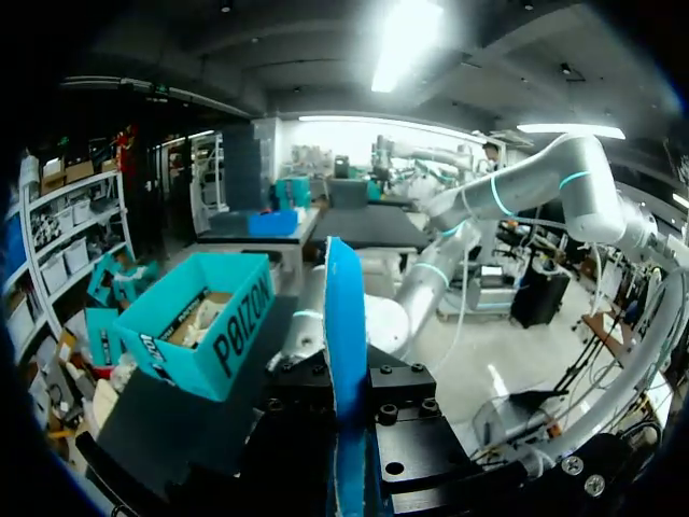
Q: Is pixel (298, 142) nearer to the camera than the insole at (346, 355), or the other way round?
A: the insole at (346, 355)
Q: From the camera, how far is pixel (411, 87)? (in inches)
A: 128.1 in
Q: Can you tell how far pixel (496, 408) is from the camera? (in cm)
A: 69.5 cm
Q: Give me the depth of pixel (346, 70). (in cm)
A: 294.8 cm
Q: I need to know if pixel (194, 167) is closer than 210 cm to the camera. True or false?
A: false
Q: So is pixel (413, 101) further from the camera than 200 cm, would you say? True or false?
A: true
